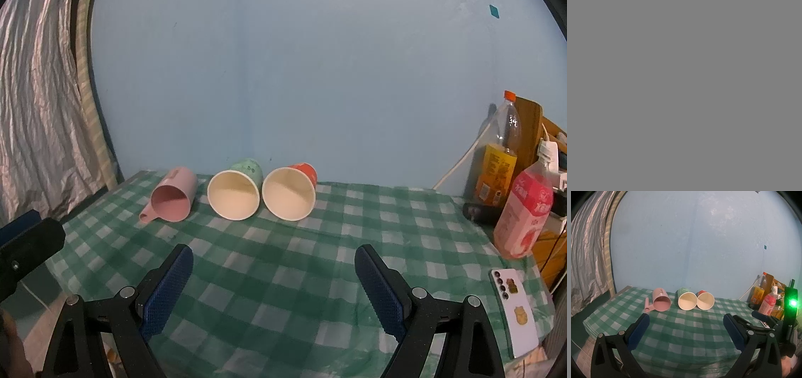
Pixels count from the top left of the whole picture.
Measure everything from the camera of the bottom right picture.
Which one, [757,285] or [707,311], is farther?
[757,285]

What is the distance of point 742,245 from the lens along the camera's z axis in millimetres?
429

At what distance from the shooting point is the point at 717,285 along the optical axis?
20.87 inches

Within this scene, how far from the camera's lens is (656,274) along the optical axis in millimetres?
490

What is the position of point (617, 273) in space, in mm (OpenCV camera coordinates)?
(-478, -102, 471)

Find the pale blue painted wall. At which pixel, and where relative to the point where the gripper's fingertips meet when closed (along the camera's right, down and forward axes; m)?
(701, 241), offset (0.082, -0.289, 0.297)

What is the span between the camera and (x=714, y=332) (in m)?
0.281

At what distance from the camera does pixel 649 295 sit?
1.486ft

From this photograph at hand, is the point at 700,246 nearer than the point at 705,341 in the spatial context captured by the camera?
No

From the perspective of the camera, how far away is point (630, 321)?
0.821 ft

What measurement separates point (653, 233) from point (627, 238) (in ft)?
0.591

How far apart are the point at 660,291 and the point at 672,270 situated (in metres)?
0.171

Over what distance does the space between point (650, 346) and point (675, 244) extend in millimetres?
465

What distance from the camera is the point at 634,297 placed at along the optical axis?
398mm

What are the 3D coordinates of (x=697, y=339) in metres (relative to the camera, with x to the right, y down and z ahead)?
(0.035, 0.163, 0.245)

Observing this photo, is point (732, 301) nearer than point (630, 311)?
No

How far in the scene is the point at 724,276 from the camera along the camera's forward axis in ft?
1.674

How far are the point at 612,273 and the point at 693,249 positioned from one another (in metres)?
0.575
